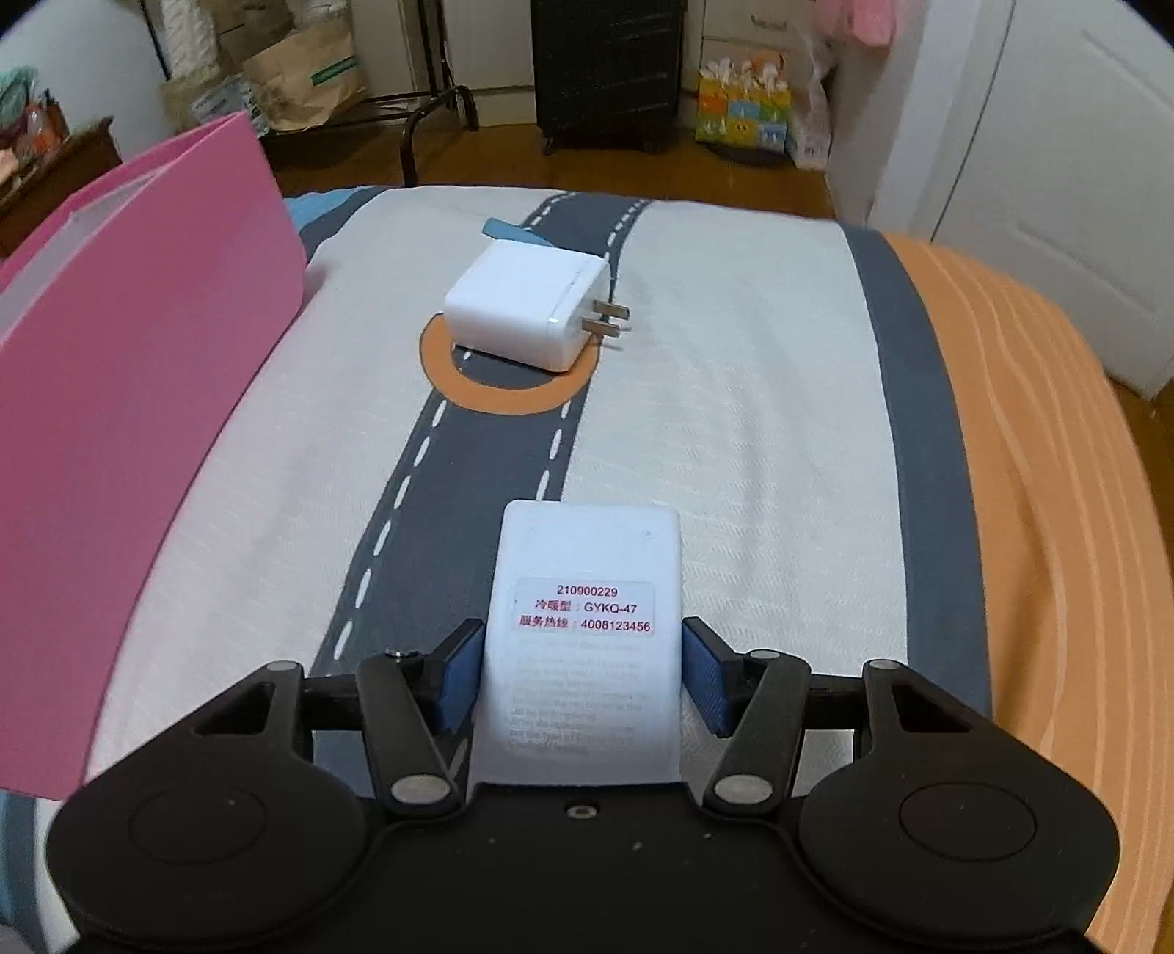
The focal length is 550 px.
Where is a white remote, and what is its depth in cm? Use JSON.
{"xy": [588, 588], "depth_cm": 12.9}
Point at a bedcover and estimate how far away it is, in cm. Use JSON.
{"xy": [734, 441], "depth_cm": 18.1}
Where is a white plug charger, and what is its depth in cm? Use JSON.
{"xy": [529, 309], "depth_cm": 19.0}
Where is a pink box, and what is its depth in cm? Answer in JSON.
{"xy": [147, 404], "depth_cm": 15.5}
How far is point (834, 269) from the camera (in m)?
0.24
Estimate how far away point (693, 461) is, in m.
0.18
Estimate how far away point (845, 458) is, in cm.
17.5
